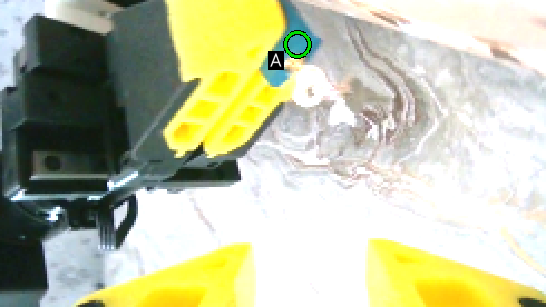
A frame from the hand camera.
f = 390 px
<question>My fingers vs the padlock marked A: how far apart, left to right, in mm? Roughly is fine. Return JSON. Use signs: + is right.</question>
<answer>{"right_mm": -4}</answer>
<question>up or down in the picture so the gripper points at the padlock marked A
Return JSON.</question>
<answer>{"estimate": "up"}</answer>
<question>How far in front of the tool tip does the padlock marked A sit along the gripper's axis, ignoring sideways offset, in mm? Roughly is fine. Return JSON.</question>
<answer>{"estimate_mm": 60}</answer>
